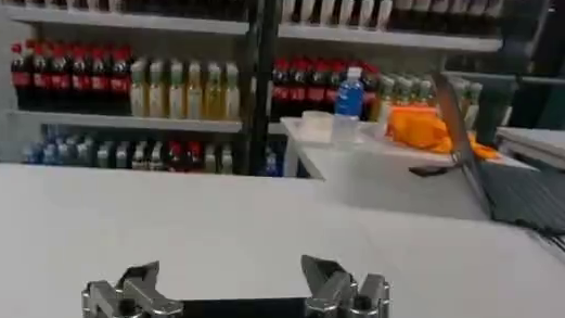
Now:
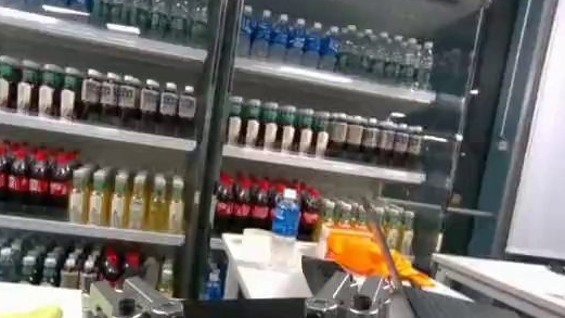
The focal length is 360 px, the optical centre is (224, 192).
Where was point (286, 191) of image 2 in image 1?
[350, 70]
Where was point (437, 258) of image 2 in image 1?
[503, 133]
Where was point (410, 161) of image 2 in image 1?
[487, 25]
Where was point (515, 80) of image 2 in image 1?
out of view
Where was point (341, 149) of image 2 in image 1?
[406, 18]
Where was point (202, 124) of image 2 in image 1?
[255, 3]
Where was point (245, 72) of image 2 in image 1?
out of view
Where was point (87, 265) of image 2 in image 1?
[154, 155]
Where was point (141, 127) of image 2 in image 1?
[191, 12]
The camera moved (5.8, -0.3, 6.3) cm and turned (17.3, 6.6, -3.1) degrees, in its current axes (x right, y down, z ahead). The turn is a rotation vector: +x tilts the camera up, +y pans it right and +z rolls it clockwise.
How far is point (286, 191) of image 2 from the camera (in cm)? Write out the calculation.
Match in image 1: (350, 70)
Lens distortion: small
Corrected for the turn = (350, 70) rotated by (-17.3, -6.6, 3.1) degrees = (303, 190)
Shift in x = 303 − 286 = 17 px
Pixels from centre = 303 − 224 = 79 px
Depth = (focal length × move right − pixels from centre × move ahead) ÷ shift = (360 × 5.8 − 79 × 6.3) ÷ 17 = (2088 − 497.7) ÷ 17 = 1590.3 ÷ 17 = 93.5 cm
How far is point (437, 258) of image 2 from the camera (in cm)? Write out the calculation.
Match in image 1: (503, 133)
Lens distortion: small
Corrected for the turn = (503, 133) rotated by (-17.3, -6.6, 3.1) degrees = (442, 256)
Shift in x = 442 − 437 = 5 px, too small to triangulate
Depth by eye ≈ 139.2 cm
